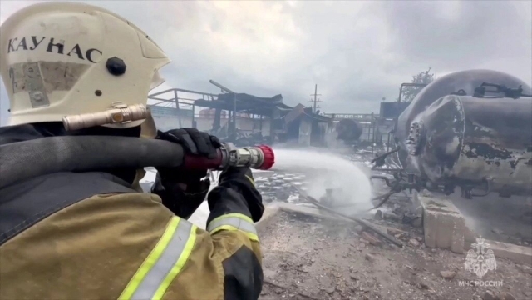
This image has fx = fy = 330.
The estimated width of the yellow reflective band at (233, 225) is 0.054 m.
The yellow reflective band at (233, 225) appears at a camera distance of 1.068 m.
